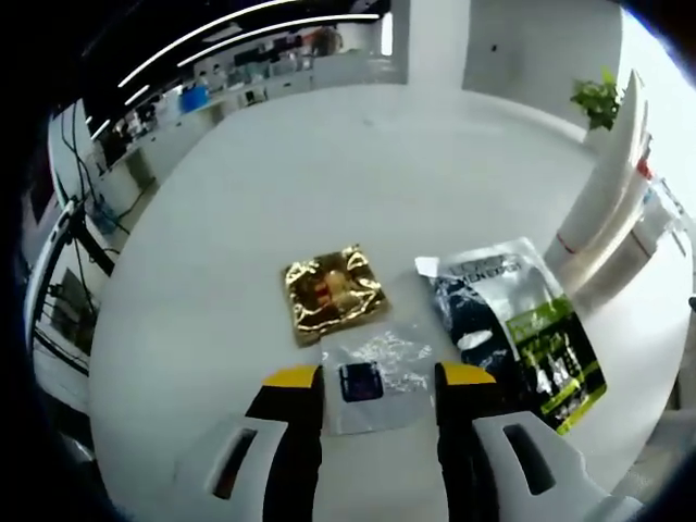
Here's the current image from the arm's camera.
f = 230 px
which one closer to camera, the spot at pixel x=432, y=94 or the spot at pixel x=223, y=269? the spot at pixel x=223, y=269
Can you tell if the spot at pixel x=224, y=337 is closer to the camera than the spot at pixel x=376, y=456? no
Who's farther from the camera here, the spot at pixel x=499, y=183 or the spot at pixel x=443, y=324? the spot at pixel x=499, y=183
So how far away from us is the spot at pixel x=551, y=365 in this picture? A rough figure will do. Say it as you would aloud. eleven centimetres
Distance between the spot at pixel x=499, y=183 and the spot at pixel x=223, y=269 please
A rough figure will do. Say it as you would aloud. thirty-one centimetres
